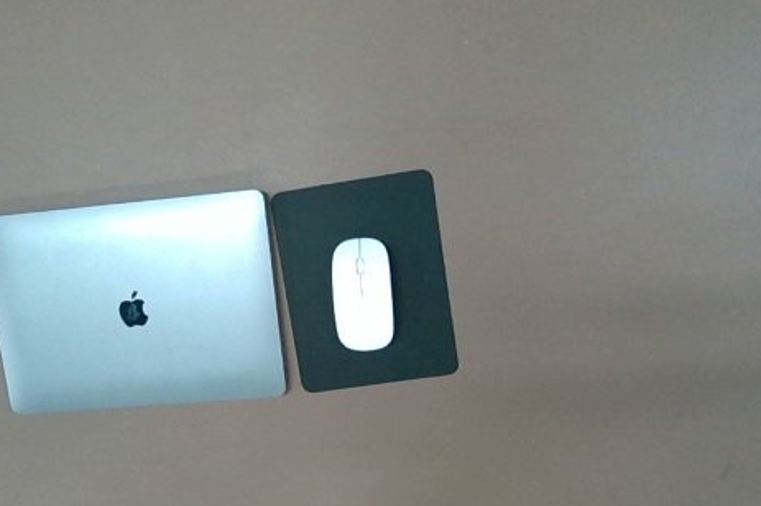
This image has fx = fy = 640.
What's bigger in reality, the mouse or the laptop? The laptop.
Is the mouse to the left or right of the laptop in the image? Right.
